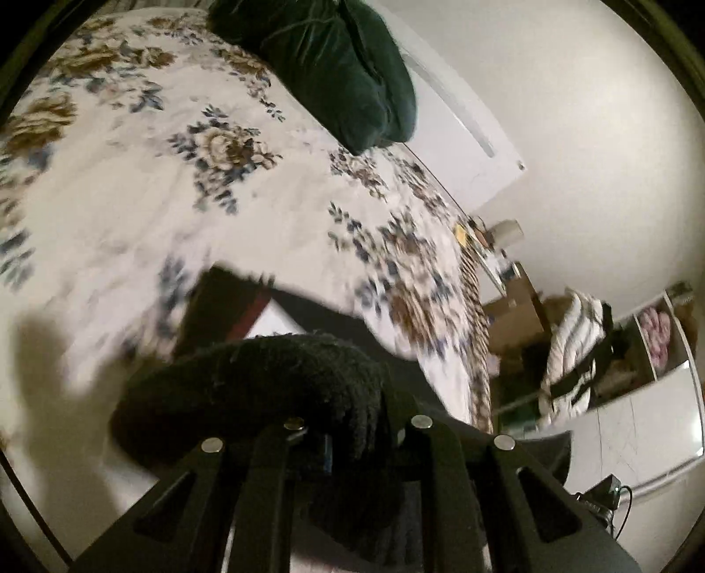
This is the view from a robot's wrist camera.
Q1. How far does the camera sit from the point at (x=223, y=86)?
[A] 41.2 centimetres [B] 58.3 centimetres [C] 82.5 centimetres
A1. A

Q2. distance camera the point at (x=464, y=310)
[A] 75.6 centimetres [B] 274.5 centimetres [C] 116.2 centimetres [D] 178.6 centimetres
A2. A

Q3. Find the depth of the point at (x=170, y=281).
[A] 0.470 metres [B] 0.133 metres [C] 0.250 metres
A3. C

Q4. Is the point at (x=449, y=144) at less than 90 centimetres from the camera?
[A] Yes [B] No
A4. B

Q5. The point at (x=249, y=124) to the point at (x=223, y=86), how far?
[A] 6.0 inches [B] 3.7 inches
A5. A

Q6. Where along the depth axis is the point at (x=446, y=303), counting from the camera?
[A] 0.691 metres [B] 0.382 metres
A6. A

